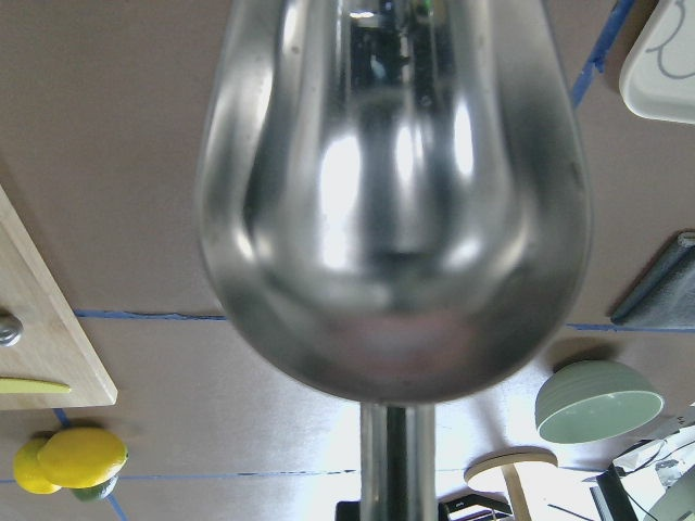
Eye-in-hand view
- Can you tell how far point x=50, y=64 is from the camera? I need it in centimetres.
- 26 cm
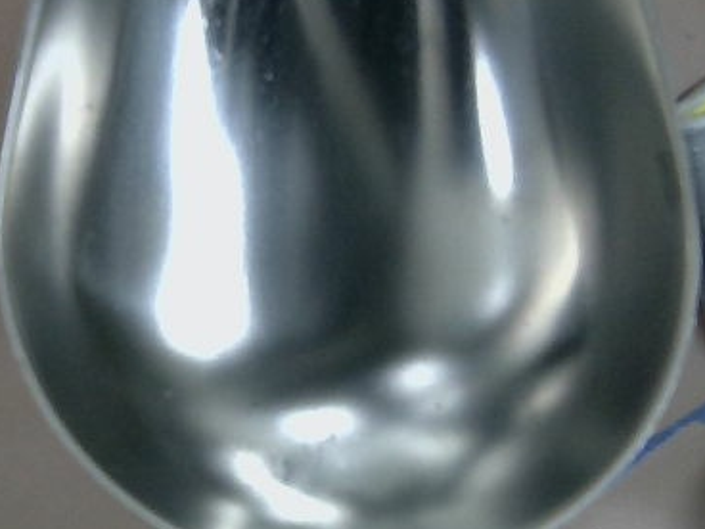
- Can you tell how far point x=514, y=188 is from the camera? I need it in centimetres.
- 16 cm
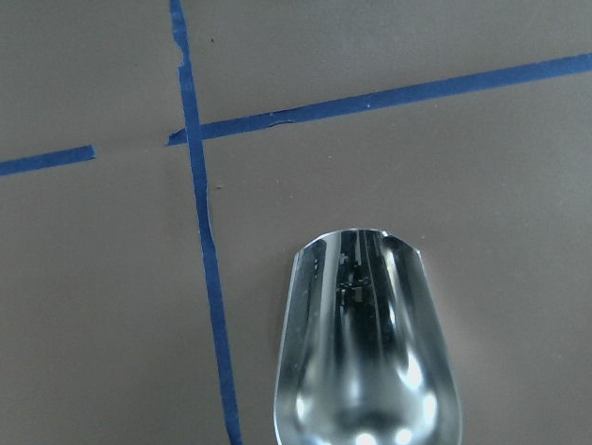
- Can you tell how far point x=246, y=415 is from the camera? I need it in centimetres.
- 28 cm
